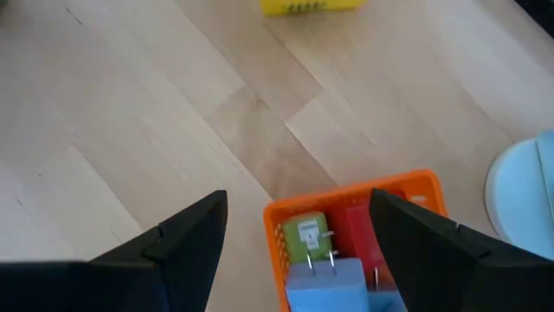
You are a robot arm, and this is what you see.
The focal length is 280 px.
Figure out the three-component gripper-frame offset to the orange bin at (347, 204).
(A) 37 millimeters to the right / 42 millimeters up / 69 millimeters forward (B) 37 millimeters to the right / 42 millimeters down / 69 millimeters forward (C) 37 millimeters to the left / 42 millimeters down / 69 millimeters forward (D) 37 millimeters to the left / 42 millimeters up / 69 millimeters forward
(B)
